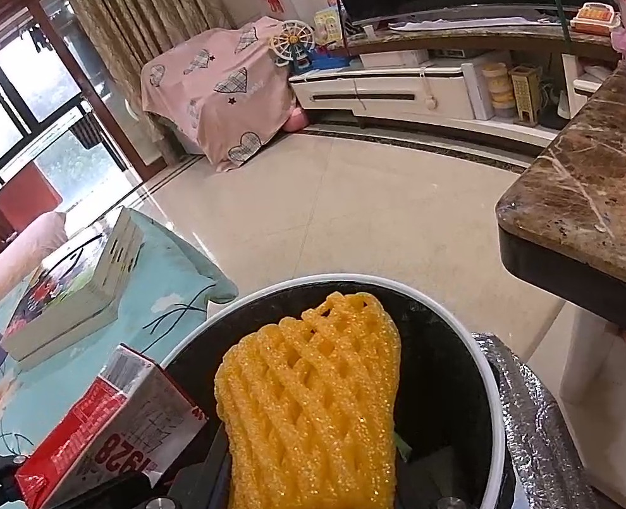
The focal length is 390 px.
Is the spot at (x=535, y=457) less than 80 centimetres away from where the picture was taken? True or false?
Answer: true
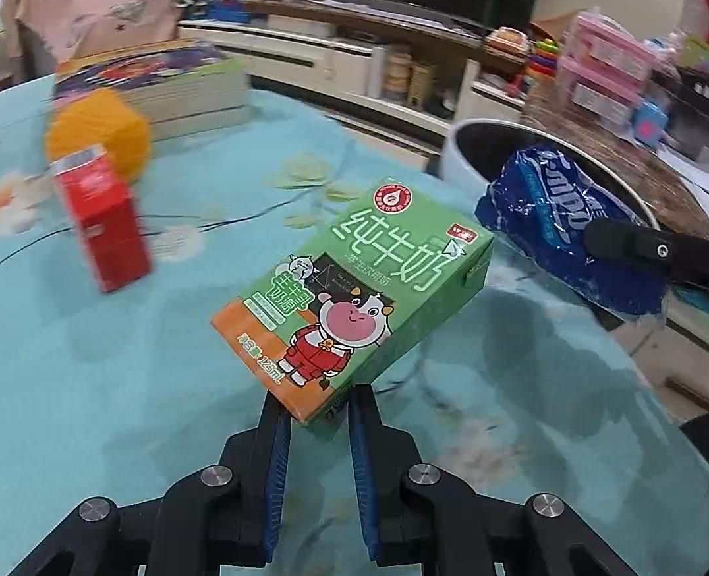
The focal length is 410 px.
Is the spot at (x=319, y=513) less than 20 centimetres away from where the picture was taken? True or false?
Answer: true
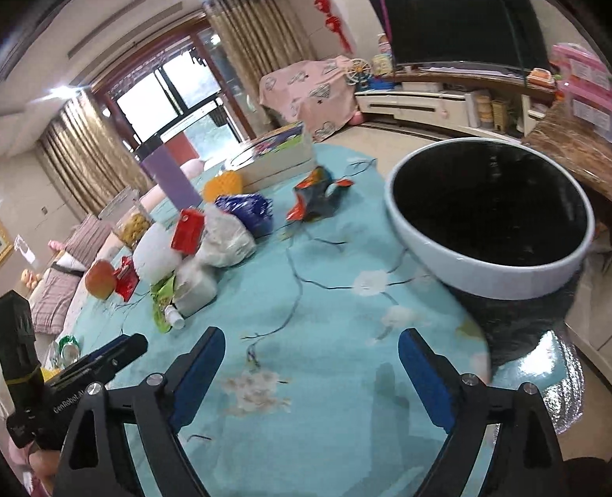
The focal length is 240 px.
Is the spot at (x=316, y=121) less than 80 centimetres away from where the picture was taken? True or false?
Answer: false
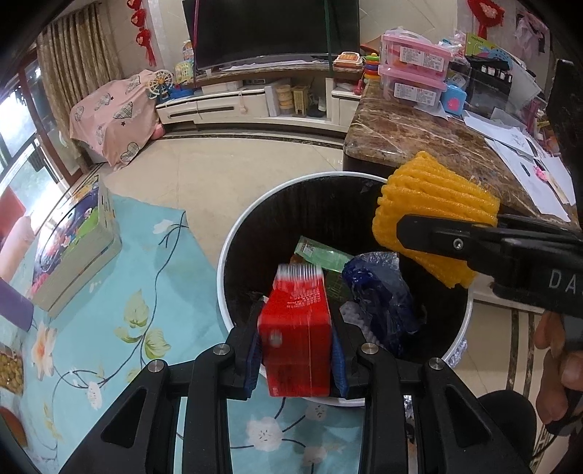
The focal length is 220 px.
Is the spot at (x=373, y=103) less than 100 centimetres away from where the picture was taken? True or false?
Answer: true
